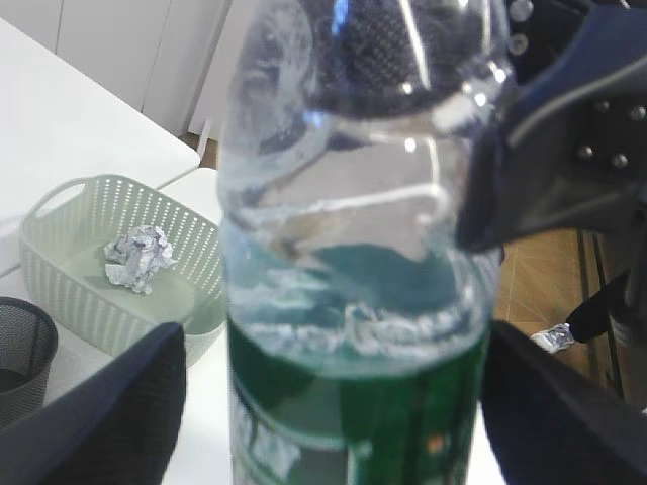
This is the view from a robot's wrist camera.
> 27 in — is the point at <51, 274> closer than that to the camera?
yes
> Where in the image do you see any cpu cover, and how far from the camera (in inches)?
not in frame
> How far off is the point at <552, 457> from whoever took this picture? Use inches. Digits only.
3.4
